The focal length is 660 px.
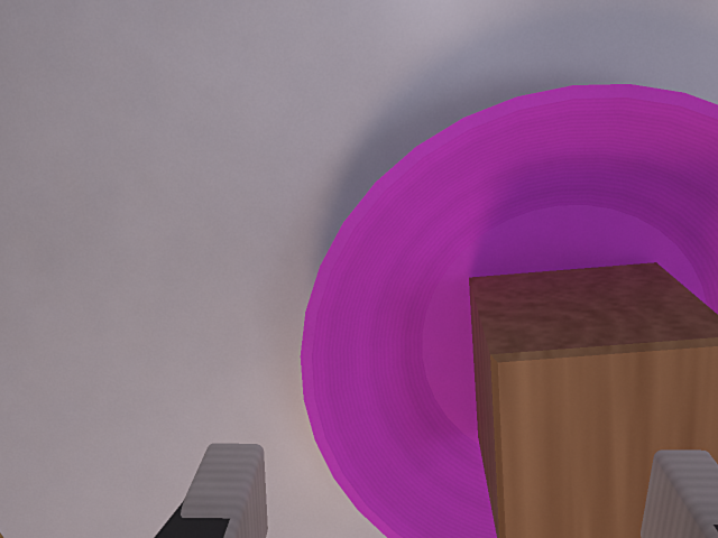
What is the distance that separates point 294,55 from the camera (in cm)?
17.2

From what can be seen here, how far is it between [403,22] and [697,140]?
0.078 metres

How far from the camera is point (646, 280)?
0.165 m

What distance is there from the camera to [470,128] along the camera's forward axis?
6.00 inches

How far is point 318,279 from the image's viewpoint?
0.167 metres

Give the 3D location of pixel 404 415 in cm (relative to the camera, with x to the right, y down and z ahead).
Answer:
(1.3, 4.3, 19.3)

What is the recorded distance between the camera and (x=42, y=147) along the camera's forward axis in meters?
0.184

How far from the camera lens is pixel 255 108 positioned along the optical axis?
17.7cm

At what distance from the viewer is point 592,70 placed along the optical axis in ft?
0.550

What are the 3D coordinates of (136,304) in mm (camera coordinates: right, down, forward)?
(-65, 10, 197)

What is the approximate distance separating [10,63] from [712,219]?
0.616 feet

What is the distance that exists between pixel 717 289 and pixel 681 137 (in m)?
0.050

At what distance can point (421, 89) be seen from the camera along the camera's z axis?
6.78 inches

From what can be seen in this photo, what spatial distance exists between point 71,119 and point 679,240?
0.548ft
